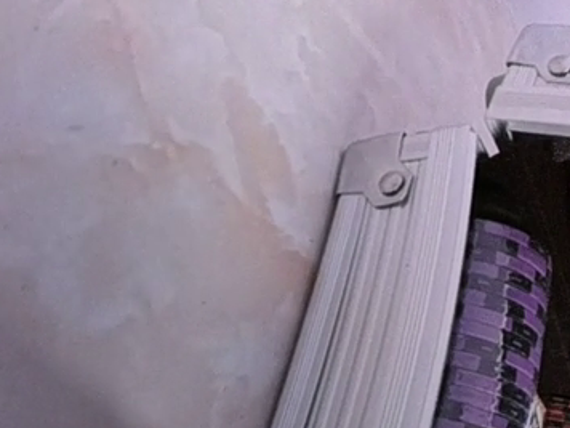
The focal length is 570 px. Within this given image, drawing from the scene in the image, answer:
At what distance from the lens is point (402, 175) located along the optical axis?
122 millimetres

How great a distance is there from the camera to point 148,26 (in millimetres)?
91

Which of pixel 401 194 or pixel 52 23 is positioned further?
pixel 401 194

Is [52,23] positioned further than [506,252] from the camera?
No

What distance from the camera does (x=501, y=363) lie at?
0.350 ft

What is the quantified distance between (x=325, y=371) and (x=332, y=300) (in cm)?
1.6

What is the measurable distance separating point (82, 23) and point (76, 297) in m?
0.04

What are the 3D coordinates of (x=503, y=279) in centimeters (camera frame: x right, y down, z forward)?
(4.6, 1.3, 11.3)

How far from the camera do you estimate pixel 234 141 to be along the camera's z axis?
0.347 ft

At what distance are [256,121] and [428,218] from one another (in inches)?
1.56

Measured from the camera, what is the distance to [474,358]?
106mm

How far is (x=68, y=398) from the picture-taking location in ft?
0.24

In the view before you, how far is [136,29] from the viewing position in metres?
0.09

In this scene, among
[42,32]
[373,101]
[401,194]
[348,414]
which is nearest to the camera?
[42,32]

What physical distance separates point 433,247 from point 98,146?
0.07 meters

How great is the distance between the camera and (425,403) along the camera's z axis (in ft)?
0.31

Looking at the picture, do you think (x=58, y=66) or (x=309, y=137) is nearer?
(x=58, y=66)

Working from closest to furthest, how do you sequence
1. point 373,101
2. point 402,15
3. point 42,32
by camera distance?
point 42,32, point 373,101, point 402,15

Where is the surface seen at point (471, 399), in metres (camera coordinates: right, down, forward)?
(0.037, 0.035, 0.103)

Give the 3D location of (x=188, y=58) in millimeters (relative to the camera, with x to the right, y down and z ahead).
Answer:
(-17, -28, 98)

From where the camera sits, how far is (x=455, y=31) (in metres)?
0.22

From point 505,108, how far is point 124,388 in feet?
0.31

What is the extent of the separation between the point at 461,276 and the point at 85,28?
8.5 centimetres
